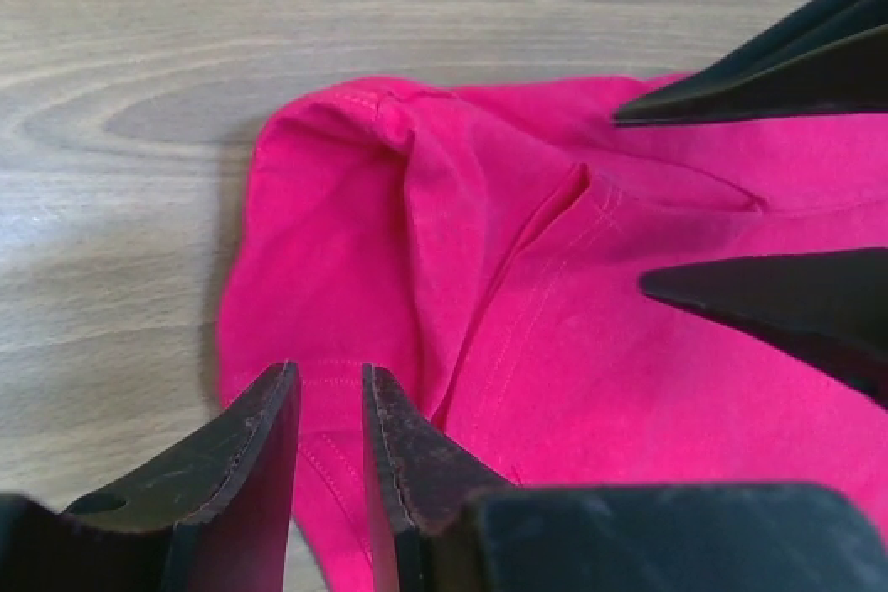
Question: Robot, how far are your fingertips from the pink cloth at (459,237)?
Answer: Something like 8.1 cm.

